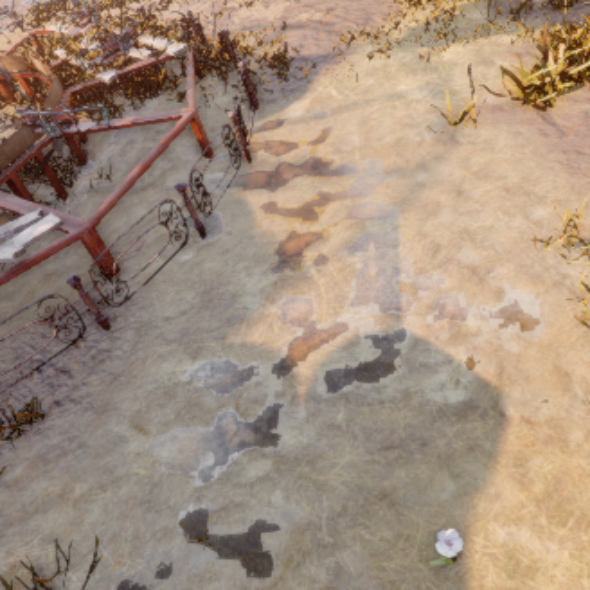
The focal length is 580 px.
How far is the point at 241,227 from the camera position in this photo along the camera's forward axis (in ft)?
29.1

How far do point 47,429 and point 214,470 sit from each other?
2.25m

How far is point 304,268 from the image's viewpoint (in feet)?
25.6

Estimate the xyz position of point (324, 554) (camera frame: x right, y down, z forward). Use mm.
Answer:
(279, 2274, 5050)

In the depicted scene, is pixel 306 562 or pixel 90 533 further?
pixel 90 533

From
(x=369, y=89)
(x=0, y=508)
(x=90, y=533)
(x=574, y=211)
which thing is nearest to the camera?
(x=90, y=533)

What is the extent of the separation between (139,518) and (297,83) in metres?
8.95

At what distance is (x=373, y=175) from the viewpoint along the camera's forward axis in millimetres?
9033

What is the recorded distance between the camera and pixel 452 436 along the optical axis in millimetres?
5493

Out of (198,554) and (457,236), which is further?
(457,236)

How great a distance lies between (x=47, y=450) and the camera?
6691mm

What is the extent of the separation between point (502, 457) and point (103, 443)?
13.9 feet

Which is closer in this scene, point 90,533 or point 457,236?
point 90,533

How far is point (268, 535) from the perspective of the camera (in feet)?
17.4

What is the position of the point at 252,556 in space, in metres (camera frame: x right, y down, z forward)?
(-0.36, 2.34, 5.22)

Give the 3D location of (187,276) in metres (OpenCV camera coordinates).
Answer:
(-1.47, -0.27, 8.31)

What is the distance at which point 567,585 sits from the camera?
433 centimetres

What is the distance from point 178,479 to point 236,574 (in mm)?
1212

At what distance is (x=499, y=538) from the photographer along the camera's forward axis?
4711 mm

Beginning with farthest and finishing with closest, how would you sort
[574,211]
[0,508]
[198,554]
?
[574,211] > [0,508] > [198,554]

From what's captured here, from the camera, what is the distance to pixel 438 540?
15.9ft

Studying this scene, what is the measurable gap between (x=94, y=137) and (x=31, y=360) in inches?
233

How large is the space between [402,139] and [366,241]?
2473 millimetres
